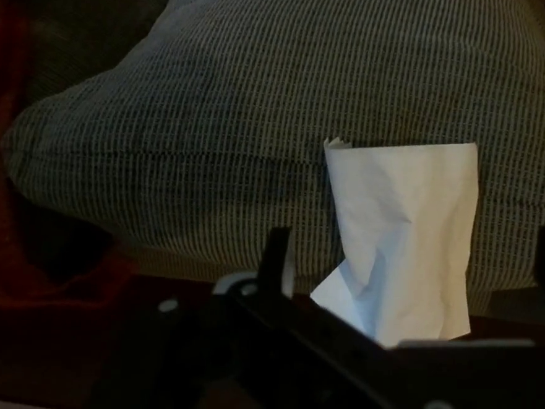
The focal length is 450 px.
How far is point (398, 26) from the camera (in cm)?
42.9
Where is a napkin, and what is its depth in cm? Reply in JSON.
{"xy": [406, 224], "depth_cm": 33.2}
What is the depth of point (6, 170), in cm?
38.7
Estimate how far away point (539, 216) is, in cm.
36.1
